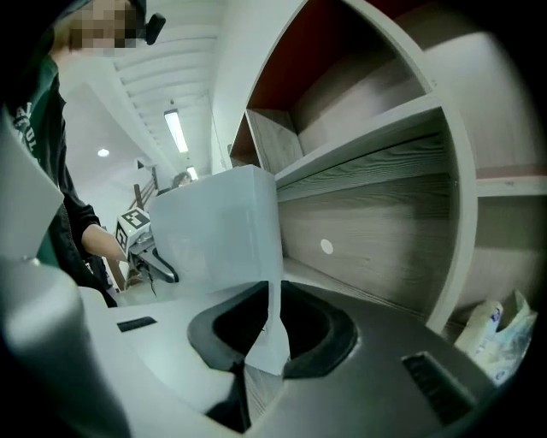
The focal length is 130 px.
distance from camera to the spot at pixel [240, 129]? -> About 36.6 centimetres.
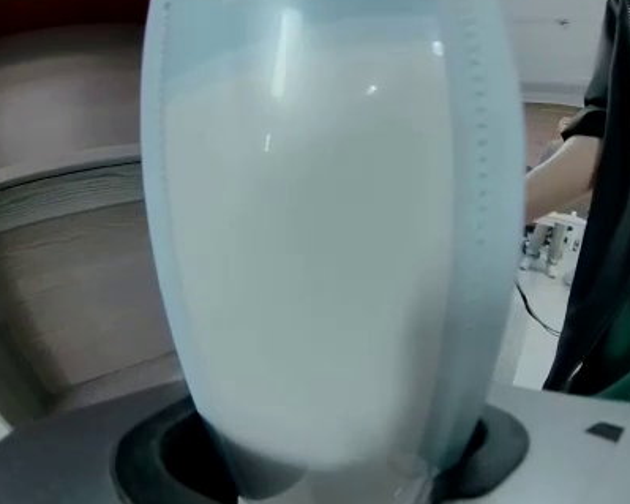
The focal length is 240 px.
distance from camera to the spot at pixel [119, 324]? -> About 31.9 centimetres.
